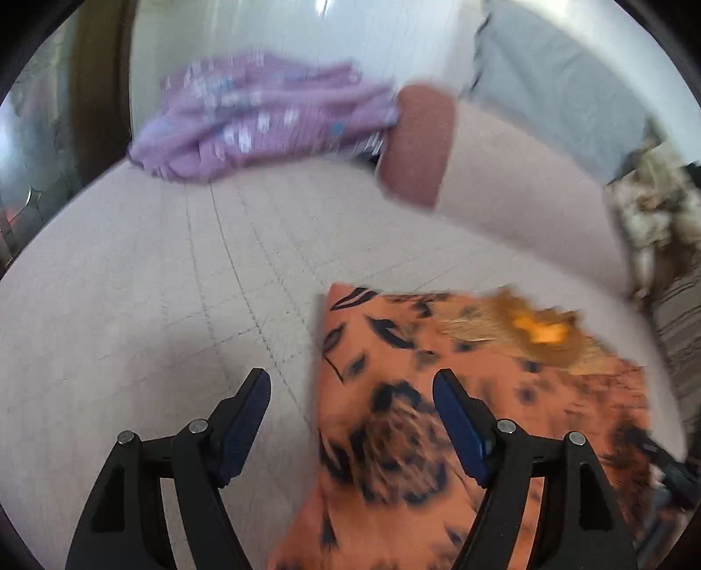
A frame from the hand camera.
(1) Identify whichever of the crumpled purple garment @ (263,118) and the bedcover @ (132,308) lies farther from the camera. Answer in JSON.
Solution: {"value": "crumpled purple garment"}
